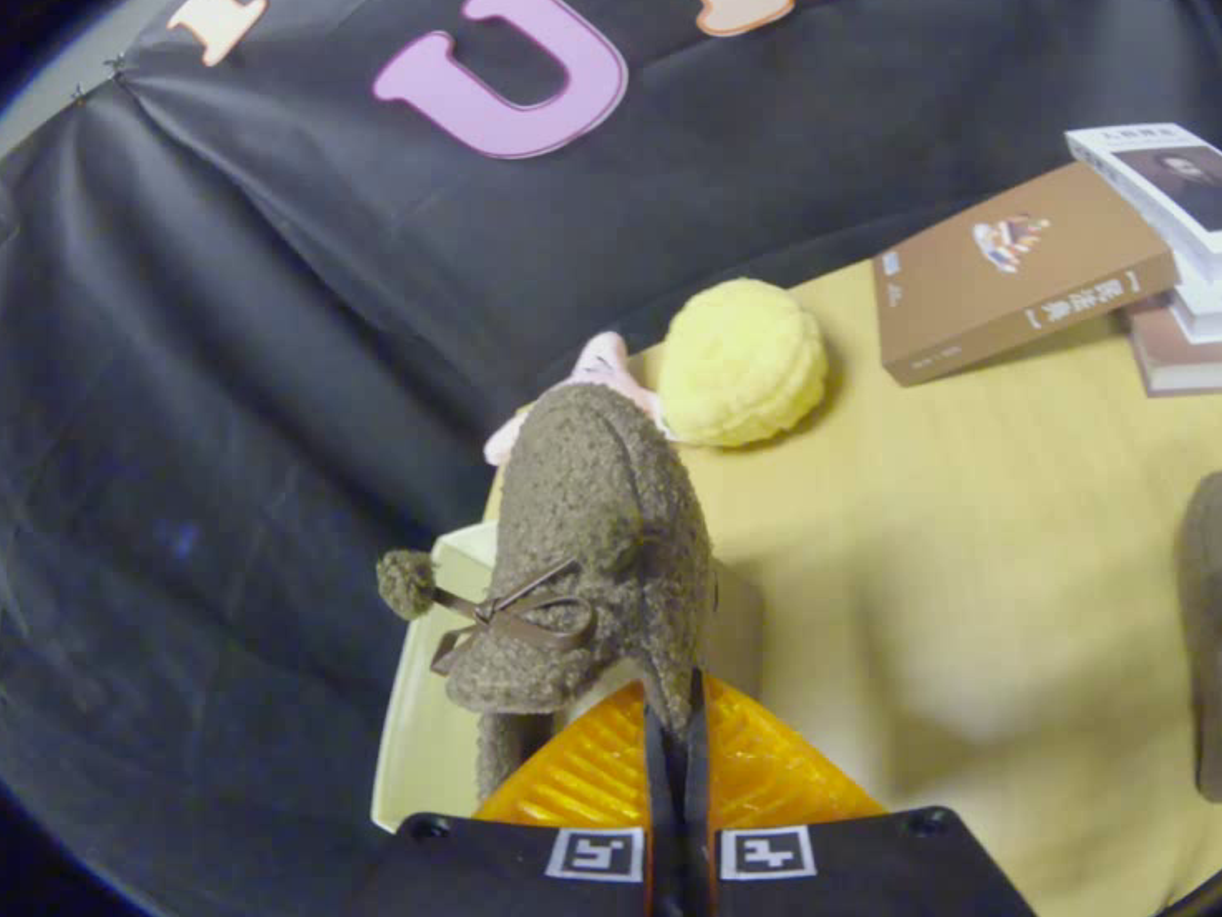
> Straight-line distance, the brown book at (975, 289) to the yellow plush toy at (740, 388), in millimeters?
The distance of the brown book at (975, 289) from the yellow plush toy at (740, 388) is about 223 mm.
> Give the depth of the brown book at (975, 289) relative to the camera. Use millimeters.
In this image, the depth of the brown book at (975, 289) is roughly 377 mm.
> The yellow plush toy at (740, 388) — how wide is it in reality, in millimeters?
Side to side, the width of the yellow plush toy at (740, 388) is about 143 mm.
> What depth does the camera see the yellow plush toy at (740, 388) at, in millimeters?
Relative to the camera, the yellow plush toy at (740, 388) sits at a depth of 430 mm.
